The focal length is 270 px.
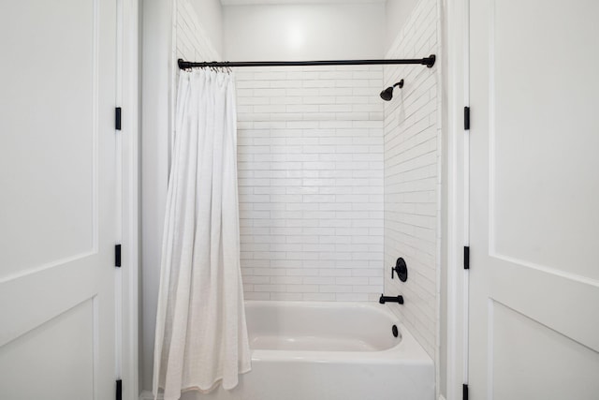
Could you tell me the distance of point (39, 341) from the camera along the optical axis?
789 mm

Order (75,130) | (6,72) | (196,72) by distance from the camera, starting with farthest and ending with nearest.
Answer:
1. (196,72)
2. (75,130)
3. (6,72)

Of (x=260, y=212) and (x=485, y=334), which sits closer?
(x=485, y=334)

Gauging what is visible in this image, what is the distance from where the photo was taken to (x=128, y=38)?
3.80ft

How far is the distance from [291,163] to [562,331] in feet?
6.01

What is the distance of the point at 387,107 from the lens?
6.87 feet

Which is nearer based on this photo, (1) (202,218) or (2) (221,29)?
(1) (202,218)

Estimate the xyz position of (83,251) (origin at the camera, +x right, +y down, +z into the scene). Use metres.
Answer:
(-0.77, 0.18, 0.96)

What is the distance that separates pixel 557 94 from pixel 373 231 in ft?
5.17

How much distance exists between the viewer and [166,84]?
132 cm

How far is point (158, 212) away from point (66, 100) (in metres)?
0.61

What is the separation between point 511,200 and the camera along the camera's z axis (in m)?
0.89

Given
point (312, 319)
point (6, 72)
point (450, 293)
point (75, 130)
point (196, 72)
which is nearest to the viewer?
point (6, 72)

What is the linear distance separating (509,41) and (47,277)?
1.64 meters

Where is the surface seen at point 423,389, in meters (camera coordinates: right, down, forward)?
(0.60, 0.92, 1.30)

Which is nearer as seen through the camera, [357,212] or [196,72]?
[196,72]

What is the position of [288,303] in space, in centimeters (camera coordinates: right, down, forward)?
(-9, 84, 219)

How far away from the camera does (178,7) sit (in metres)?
1.46

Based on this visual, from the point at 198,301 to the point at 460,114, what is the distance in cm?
145

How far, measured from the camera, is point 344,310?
83.8 inches

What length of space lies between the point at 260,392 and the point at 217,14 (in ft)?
8.73

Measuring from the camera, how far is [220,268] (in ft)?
4.39

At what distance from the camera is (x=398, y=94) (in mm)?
1857
